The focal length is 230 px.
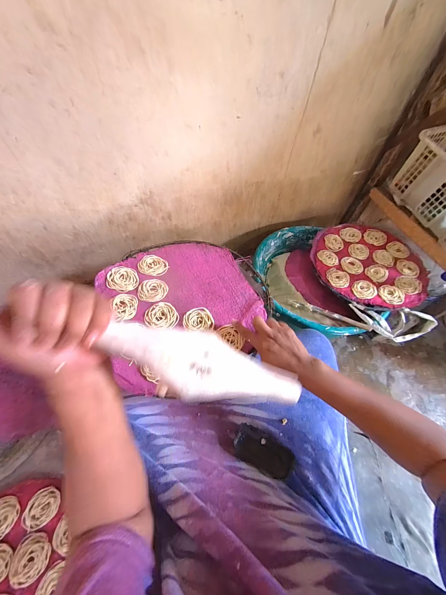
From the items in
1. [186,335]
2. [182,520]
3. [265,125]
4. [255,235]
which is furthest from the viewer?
[255,235]

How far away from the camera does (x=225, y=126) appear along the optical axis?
57.6 centimetres

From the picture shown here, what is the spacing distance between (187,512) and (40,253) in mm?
731

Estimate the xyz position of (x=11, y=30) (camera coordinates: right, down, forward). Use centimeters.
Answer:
(-33.2, -42.0, 36.0)

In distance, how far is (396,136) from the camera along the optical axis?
0.756m

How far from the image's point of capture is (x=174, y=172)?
0.618m

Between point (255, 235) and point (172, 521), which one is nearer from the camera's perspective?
point (172, 521)

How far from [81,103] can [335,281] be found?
75.9 centimetres

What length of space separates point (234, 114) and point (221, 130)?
0.046m

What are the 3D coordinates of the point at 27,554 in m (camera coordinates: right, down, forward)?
(-0.409, 0.540, 0.481)

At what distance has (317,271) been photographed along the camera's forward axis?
740 mm

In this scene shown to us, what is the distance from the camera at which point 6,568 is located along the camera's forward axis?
0.468 m

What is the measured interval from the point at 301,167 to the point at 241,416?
29.90 inches

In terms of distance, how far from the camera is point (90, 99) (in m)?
0.455

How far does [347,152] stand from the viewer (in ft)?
2.525

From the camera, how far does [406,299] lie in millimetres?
672

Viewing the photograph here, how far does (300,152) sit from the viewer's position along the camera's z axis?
0.708 metres

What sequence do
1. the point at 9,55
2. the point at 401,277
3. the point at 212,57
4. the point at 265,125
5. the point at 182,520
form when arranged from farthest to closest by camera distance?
the point at 401,277
the point at 265,125
the point at 212,57
the point at 9,55
the point at 182,520

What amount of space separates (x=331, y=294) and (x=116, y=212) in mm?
701

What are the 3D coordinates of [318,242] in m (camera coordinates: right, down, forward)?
(0.334, -0.194, 0.801)

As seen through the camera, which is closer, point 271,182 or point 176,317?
point 176,317

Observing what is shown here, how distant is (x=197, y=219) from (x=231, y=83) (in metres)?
0.346

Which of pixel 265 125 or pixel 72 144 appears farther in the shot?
pixel 265 125
